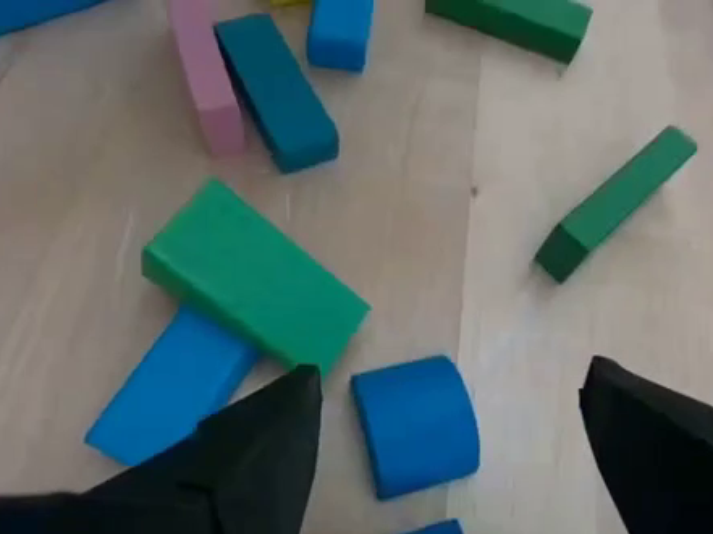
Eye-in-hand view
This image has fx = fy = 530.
Can you see whether the slim green bar near (x=618, y=201) or the flat green block near (x=256, y=275) is farther from the camera? Tell me briefly.
=> Looks like the slim green bar.
Judging from the image, how far is the longer blue bar near (x=170, y=390) from the teal bar near (x=274, y=93)? Tell me briefly.
=> I get 0.117 metres.
Please work out how wide the slim green bar near (x=618, y=201) is. Tell me briefly.
=> The slim green bar near (x=618, y=201): about 0.015 metres.
How far do you reckon the pink bar near (x=207, y=73) is from the slim green bar near (x=618, y=201)? Tell me briefly.
=> Somewhere around 0.152 metres.
